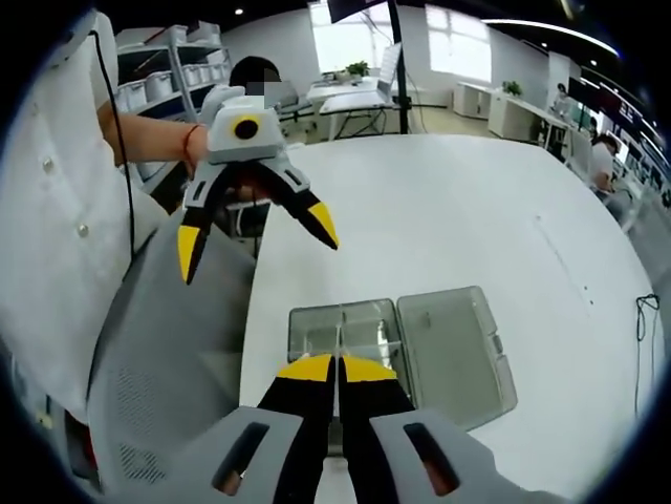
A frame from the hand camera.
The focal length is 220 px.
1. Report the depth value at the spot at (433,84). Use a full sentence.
The spot at (433,84) is at a depth of 324.1 cm.
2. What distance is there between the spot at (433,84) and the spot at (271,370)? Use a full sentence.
A straight line from the spot at (433,84) to the spot at (271,370) would be 522.7 cm long.
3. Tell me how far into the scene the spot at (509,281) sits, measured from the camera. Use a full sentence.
From where the picture was taken, the spot at (509,281) is about 26.1 cm away.
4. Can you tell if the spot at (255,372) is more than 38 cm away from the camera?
No.
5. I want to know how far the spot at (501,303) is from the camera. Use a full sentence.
The camera is separated from the spot at (501,303) by 24.3 cm.
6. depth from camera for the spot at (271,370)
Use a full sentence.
The image puts the spot at (271,370) at a depth of 23.6 cm.
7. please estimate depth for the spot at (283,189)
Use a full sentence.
The spot at (283,189) sits 22.5 cm from the camera.
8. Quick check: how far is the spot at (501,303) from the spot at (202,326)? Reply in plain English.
Straight-line distance, the spot at (501,303) to the spot at (202,326): 41.0 cm.
